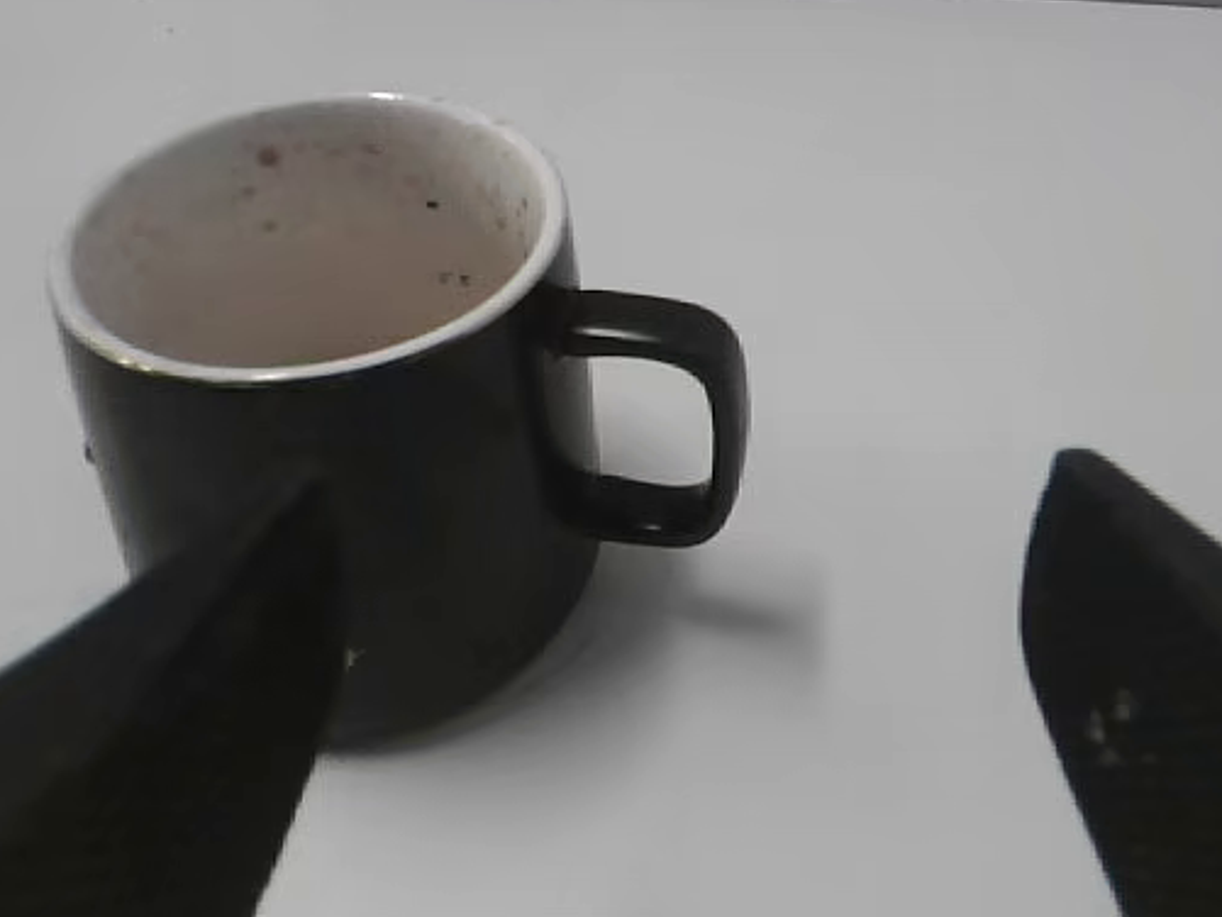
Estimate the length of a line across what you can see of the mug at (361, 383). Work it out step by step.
True span: about 10.9 cm
Edges: (128, 168), (581, 587)
Span in the image = sqrt((581 - 128)^2 + (587 - 168)^2) = 617 px
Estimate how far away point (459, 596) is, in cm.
20.1
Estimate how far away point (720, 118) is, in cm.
38.5
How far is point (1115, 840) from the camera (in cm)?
10.4
